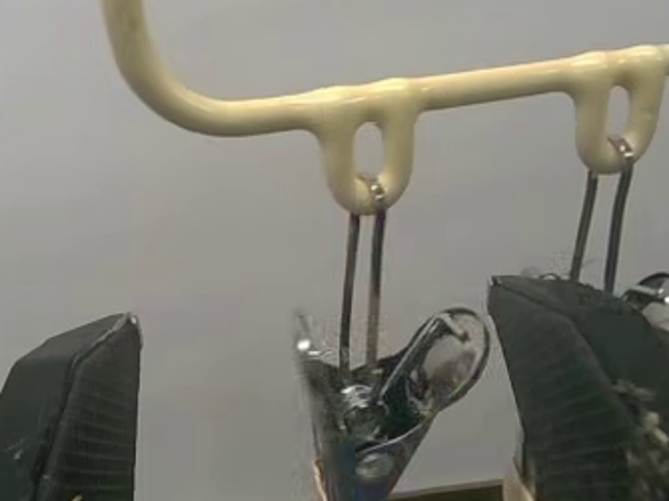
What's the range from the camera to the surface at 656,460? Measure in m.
0.069m
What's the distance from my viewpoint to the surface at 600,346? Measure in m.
0.081m
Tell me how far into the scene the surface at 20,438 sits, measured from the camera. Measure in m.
0.070m
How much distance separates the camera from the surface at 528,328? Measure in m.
0.099m
